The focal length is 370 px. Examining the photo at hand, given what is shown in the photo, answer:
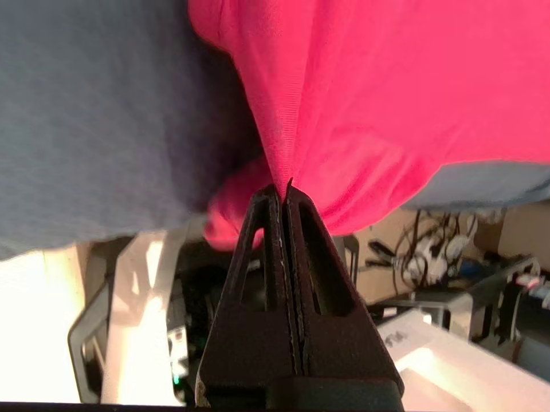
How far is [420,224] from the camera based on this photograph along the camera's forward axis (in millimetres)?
1260

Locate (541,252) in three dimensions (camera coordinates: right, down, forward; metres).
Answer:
(0.865, 0.151, 1.274)

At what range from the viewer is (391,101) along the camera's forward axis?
23.0 centimetres

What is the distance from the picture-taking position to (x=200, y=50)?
0.507 feet

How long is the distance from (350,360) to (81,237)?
160mm

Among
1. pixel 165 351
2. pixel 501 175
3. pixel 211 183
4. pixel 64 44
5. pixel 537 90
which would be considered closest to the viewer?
pixel 64 44

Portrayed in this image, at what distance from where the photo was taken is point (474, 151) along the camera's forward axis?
0.30 m

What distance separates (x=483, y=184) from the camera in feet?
1.29

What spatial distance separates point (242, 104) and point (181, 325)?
52.6 centimetres

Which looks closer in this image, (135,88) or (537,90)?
(135,88)

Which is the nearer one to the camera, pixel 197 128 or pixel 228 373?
pixel 228 373

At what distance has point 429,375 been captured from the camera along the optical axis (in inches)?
15.69

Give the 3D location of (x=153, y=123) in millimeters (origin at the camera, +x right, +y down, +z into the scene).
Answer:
(-54, -37, 162)

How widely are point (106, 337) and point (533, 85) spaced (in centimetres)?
58.2

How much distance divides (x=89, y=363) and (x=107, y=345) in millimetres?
40

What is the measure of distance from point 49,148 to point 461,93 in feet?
0.80

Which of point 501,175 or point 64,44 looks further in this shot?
point 501,175

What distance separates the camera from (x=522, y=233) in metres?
1.33

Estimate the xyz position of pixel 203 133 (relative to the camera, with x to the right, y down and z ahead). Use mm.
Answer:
(-34, -34, 176)

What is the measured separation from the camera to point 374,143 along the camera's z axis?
0.24 metres

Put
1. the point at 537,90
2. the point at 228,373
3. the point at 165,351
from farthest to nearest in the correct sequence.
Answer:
the point at 165,351
the point at 537,90
the point at 228,373

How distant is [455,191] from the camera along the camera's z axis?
374mm

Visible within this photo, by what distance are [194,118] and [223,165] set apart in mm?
34
